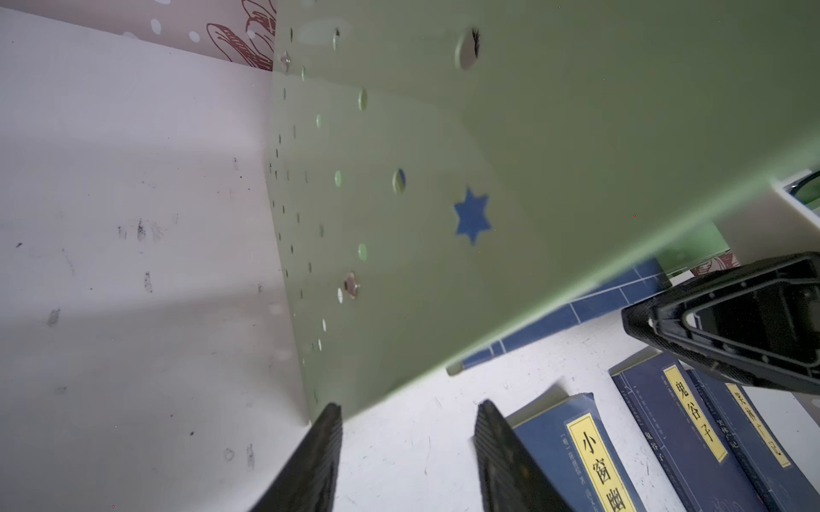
Moving the navy book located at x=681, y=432 away from the photo's centre by pushing: which side is the pusher on, right or left?
=> left
Scanning this image right to left, as in Arabic, would you reach the navy book before or after the centre?
=> before
